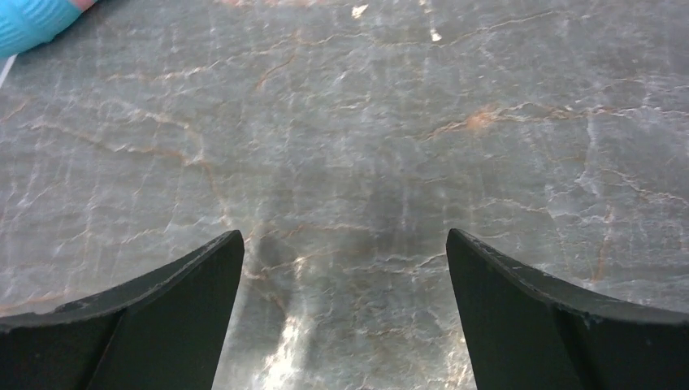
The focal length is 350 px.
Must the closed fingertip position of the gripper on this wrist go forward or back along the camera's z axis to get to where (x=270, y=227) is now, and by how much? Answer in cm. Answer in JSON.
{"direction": "forward", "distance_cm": 3.4}

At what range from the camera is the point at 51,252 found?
0.18 metres

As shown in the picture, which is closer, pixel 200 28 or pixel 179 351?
pixel 179 351

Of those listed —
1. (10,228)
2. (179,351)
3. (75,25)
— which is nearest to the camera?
(179,351)

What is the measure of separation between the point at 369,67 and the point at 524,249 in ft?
0.42

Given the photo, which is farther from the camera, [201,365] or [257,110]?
[257,110]

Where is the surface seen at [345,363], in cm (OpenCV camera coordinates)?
(-0.2, 8.1, 17.1)

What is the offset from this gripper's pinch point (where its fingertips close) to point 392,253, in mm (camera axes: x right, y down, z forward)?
(24, 11, 31)

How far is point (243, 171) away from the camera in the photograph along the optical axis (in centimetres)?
18.9

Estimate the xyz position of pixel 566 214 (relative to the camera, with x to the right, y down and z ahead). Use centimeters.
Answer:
(11.4, 1.0, 18.4)

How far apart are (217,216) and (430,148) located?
11.9 cm

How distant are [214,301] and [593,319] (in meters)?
0.10

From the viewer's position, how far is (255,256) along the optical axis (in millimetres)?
180

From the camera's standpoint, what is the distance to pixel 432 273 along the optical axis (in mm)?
179

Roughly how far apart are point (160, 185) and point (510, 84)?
0.20 meters

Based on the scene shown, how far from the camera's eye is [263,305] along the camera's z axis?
17.6 cm

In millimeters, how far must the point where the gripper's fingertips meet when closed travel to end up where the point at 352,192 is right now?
43

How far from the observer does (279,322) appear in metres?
0.17

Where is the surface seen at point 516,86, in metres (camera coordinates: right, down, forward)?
(0.094, -0.063, 0.198)

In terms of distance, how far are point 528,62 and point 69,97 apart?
263 millimetres

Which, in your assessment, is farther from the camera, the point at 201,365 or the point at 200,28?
the point at 200,28

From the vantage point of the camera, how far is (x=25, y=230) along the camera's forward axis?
183 mm

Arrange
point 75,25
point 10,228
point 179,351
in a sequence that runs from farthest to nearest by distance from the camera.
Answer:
point 75,25 → point 10,228 → point 179,351

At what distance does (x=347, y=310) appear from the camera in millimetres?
175

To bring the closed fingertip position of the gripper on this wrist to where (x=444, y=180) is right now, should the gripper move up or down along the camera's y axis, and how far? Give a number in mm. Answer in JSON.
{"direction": "up", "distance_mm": 27}

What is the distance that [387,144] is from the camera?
19.2cm

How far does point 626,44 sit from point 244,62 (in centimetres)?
22.2
